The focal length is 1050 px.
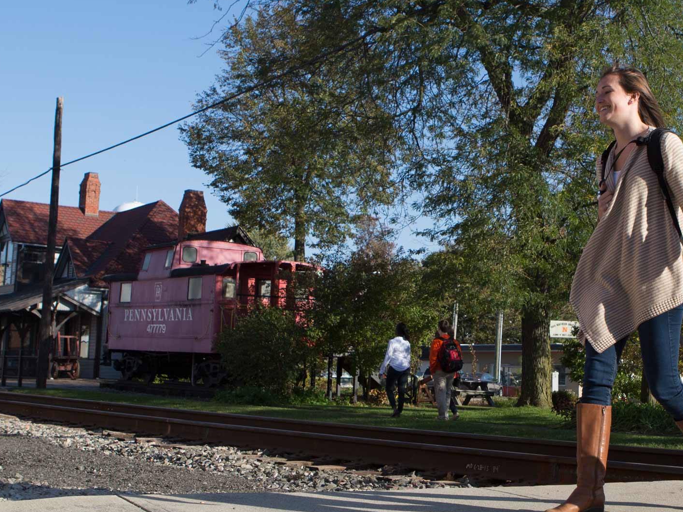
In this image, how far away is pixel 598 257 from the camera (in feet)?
12.7

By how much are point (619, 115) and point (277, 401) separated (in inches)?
738

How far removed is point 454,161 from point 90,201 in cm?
3862

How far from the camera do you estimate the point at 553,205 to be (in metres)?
16.7

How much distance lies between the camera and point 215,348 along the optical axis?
25259 mm

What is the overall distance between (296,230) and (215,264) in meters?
5.69

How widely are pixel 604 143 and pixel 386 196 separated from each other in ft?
19.3

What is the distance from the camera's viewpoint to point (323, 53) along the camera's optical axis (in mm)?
19548

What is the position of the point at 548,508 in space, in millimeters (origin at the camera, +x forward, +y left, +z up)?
(4063, -811, -995)

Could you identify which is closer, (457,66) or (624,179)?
(624,179)

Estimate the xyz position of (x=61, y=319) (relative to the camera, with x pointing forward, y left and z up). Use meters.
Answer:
(43.66, 10.92, -2.52)

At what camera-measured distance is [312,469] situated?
9536mm

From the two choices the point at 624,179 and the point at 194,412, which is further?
the point at 194,412

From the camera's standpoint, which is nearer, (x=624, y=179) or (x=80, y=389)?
(x=624, y=179)

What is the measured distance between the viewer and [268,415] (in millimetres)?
16695

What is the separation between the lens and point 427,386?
81.6 ft

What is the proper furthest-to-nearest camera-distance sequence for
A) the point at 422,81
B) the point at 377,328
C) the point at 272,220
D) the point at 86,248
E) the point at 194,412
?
the point at 86,248, the point at 272,220, the point at 377,328, the point at 422,81, the point at 194,412

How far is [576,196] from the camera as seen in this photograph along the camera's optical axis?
1715 cm

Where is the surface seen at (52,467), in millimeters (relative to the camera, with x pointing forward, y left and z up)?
(9576, 2467, -1837)

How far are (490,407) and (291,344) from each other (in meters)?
4.67

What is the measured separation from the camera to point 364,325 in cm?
2318

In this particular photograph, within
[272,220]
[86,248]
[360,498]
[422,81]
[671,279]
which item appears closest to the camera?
[671,279]

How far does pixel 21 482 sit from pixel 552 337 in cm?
1445
